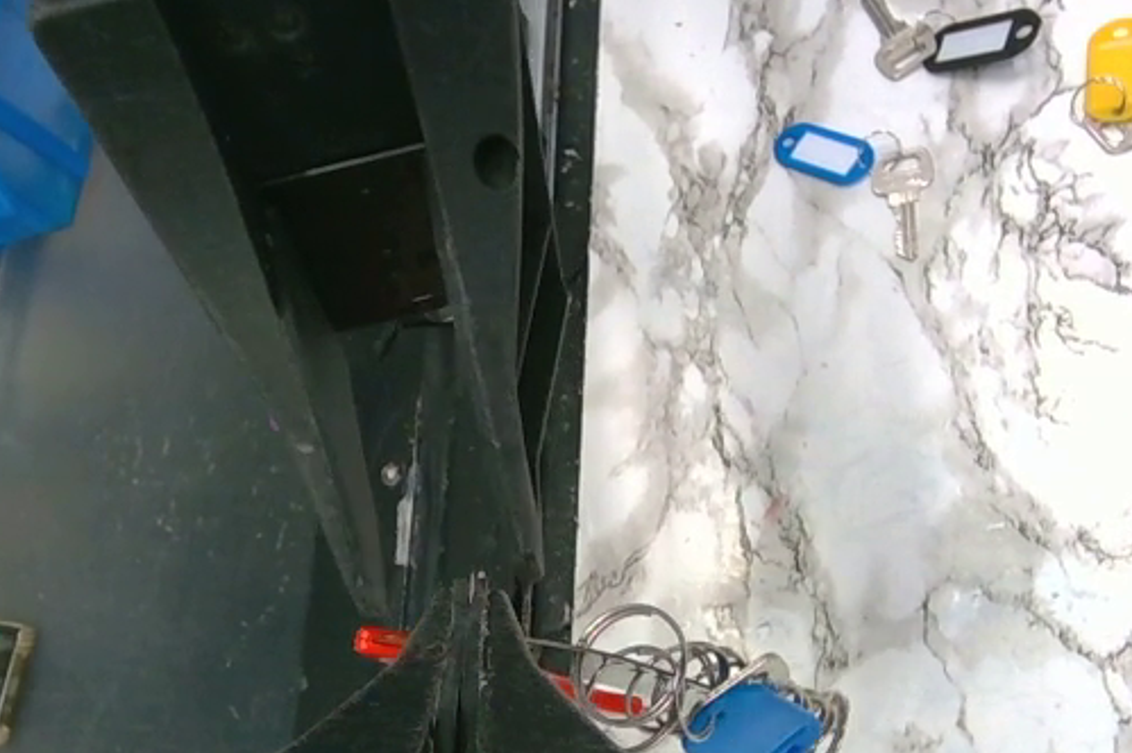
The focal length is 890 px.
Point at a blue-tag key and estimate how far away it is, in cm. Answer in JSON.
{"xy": [756, 724], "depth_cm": 34.1}
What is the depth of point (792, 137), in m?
0.414
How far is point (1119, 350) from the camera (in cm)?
32.6
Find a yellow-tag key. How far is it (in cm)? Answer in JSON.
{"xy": [1124, 44], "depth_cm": 35.0}
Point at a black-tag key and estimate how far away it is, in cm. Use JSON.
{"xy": [983, 41], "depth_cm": 37.4}
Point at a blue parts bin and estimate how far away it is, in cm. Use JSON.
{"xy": [14, 121], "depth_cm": 64.7}
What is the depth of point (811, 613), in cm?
35.4
